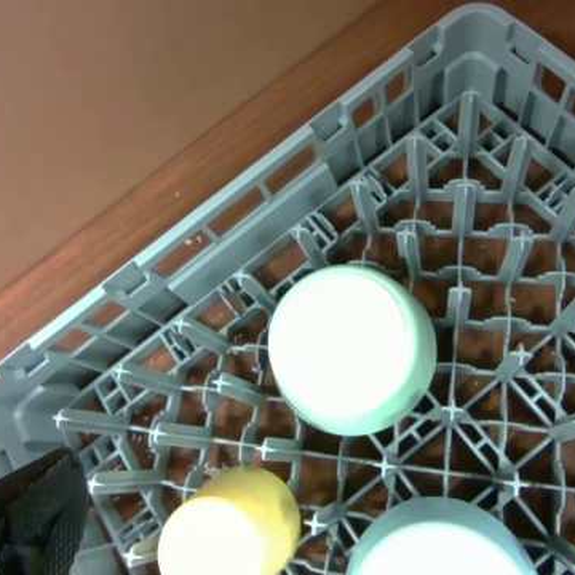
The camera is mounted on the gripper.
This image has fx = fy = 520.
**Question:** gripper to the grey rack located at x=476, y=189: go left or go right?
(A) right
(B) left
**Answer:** (A) right

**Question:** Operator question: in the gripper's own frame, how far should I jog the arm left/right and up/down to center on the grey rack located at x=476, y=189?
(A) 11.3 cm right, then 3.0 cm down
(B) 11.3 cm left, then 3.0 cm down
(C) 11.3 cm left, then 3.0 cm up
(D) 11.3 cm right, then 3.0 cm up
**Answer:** (A) 11.3 cm right, then 3.0 cm down

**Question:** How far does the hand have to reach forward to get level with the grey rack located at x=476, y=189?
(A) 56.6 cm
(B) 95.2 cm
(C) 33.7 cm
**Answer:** (C) 33.7 cm

